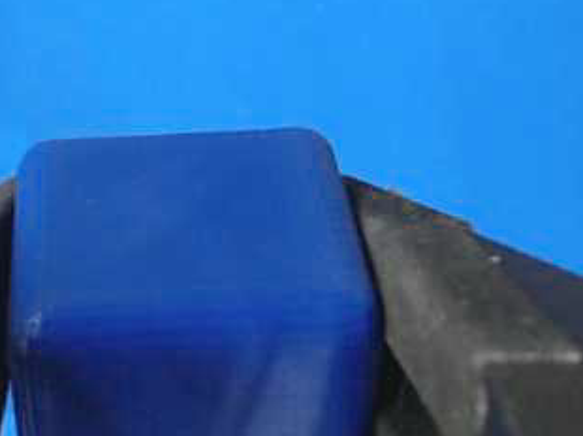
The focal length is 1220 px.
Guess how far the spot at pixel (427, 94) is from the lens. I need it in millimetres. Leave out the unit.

417

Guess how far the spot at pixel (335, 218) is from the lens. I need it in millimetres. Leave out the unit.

134

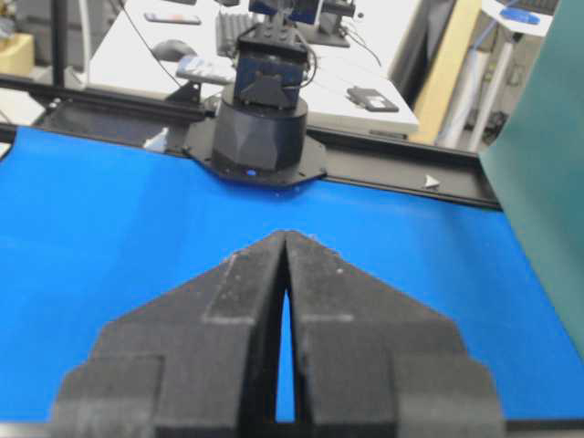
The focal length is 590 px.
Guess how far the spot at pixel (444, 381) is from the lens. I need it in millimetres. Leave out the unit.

79

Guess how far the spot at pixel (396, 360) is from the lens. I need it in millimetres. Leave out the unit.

80

